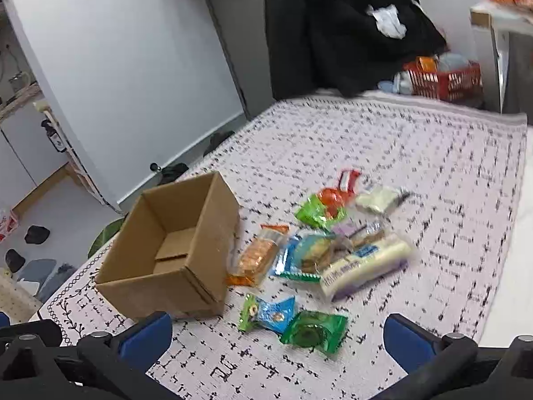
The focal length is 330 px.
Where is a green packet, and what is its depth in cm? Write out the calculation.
Position in the image: (318, 330)
Edge pixels: (289, 323), (343, 337)
Apparent span = sqrt((343 - 289)^2 + (337 - 323)^2) = 56 px
Actual span: about 5.7 cm
Depth = focal length * actual span / apparent span = 330 * 5.7 / 56 = 33.6 cm
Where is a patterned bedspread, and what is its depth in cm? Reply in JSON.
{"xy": [459, 158], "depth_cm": 47.3}
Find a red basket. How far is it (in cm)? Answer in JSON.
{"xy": [449, 86], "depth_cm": 60.2}
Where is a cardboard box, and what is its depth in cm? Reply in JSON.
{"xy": [167, 259], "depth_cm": 50.9}
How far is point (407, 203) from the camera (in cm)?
44.0
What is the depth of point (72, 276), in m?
0.545
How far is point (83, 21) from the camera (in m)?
1.011
